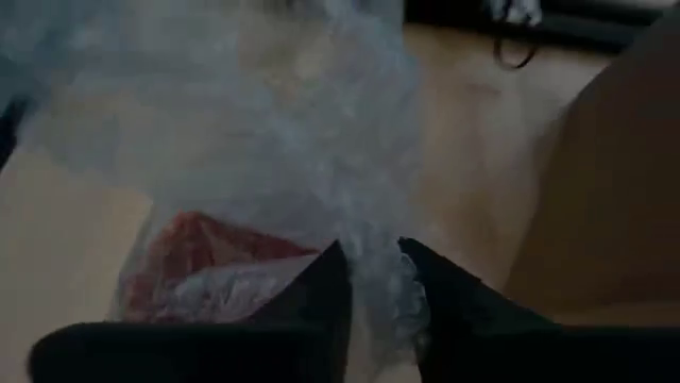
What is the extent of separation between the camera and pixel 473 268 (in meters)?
0.266

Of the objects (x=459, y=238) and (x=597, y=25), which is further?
(x=597, y=25)

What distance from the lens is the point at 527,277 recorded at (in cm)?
24.4

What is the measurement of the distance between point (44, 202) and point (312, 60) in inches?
9.81

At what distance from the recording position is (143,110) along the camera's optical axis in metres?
0.296

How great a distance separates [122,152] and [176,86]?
77 millimetres

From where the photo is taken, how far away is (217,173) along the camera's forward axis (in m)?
0.274

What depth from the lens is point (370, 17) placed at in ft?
1.160

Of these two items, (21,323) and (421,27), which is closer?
(21,323)

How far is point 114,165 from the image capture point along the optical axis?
0.270m

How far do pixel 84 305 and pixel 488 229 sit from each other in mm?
297

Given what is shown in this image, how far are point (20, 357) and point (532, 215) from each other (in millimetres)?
369

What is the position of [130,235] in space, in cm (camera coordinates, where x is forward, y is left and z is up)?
(24.4, 15.2, -3.0)

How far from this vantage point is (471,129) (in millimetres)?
324

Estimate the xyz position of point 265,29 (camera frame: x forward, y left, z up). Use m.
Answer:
(0.351, 0.079, 0.168)

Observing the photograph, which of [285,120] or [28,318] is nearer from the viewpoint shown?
[28,318]

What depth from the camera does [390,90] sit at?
333mm
